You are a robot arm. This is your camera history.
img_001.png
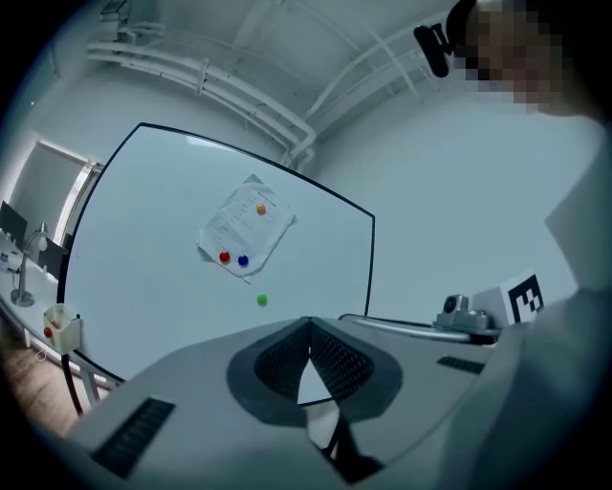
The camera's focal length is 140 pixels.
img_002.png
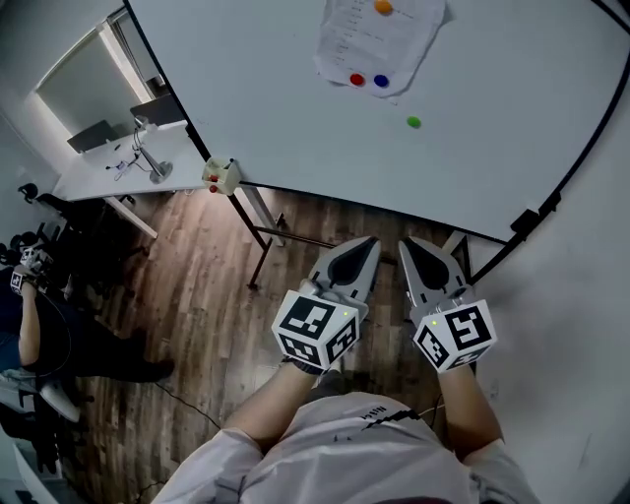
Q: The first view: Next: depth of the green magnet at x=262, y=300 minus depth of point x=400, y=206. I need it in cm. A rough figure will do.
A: roughly -46cm
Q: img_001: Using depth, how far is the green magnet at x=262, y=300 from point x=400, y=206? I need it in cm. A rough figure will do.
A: roughly 100cm
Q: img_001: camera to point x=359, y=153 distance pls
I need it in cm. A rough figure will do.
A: roughly 130cm
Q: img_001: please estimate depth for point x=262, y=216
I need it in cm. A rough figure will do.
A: roughly 46cm
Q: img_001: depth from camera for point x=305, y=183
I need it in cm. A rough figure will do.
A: roughly 56cm
